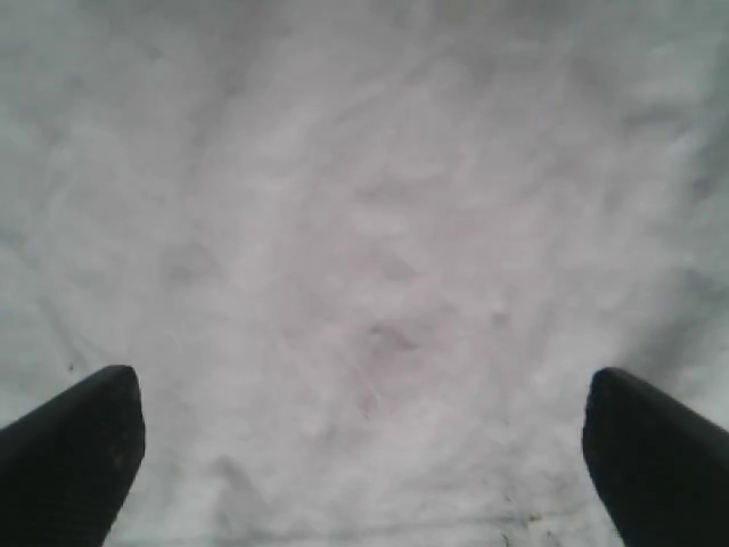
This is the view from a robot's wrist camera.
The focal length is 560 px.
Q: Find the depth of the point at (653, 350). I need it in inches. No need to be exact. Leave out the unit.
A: 7
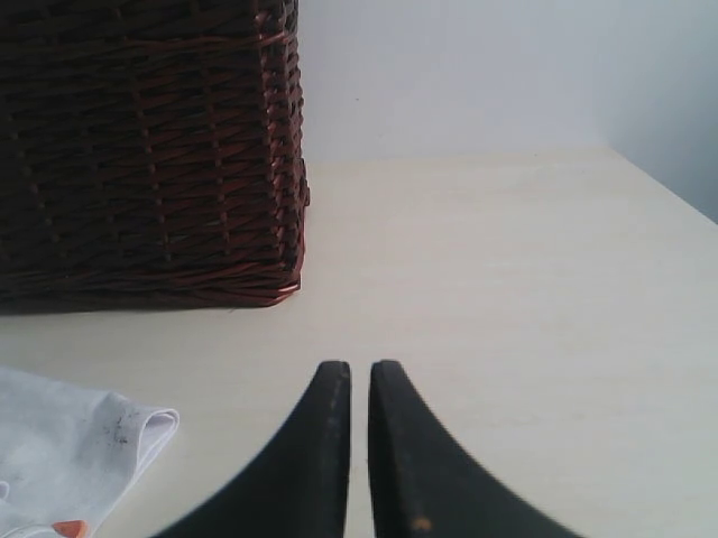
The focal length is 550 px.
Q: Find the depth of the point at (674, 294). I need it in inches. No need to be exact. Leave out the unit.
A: 18
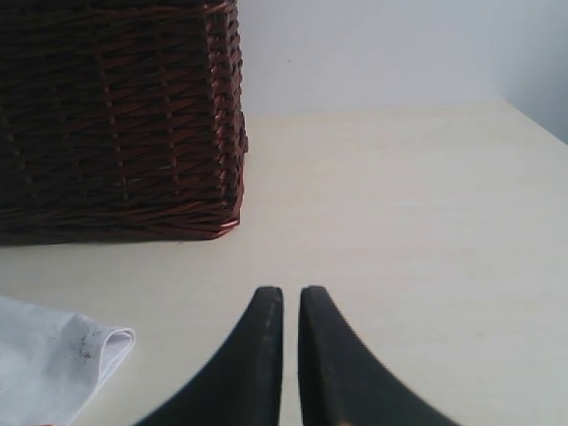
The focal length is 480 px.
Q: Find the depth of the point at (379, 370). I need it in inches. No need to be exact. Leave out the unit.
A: 3
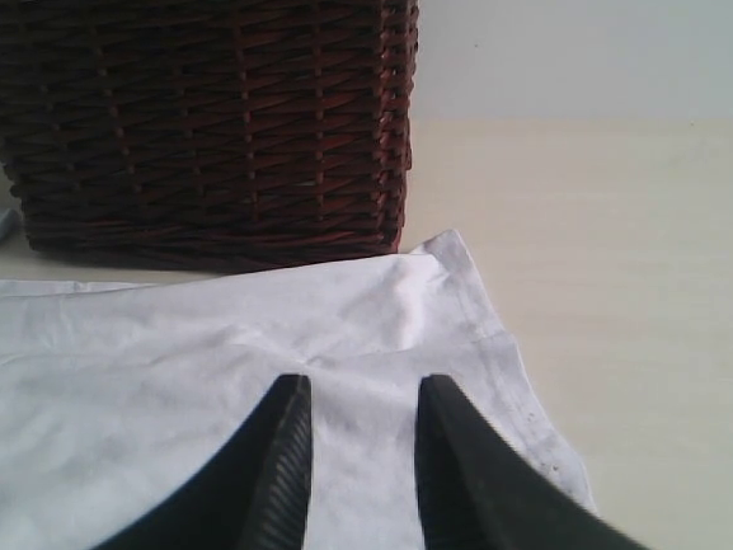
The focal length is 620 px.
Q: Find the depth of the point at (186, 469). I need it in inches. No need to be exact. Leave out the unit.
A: 13
